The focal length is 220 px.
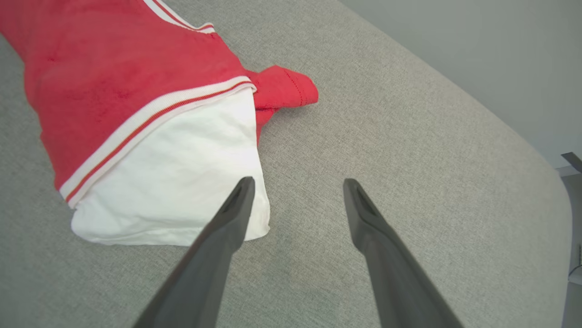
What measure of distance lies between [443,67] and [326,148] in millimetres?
414

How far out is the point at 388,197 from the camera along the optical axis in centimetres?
21.6

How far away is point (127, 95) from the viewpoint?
0.481 feet

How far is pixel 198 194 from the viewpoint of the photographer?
0.522 feet

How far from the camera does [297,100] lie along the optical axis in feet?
0.619

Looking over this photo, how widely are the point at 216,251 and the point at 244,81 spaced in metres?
0.136

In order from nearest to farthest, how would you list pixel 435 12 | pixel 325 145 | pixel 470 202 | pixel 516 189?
pixel 325 145, pixel 470 202, pixel 516 189, pixel 435 12

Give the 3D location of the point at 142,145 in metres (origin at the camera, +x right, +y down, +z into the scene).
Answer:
(-0.100, -0.012, 0.149)

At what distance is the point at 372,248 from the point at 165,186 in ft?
0.454

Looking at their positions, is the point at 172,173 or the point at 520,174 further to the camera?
the point at 520,174

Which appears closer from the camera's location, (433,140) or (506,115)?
(433,140)

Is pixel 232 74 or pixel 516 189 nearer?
pixel 232 74

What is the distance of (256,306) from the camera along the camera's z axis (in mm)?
174

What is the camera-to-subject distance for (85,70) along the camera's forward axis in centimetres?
14.2

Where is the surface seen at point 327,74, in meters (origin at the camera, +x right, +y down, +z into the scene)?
(0.040, -0.096, 0.241)

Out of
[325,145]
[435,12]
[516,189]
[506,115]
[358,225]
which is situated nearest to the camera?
[358,225]

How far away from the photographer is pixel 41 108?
14.2 cm

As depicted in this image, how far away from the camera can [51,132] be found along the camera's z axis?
14.4cm

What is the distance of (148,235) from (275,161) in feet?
0.373

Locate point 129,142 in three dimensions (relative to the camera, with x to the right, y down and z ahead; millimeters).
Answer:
(-107, -13, 147)

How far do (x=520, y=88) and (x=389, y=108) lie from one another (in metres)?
0.361

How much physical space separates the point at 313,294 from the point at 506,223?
239 mm

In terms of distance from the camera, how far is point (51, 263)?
157 millimetres
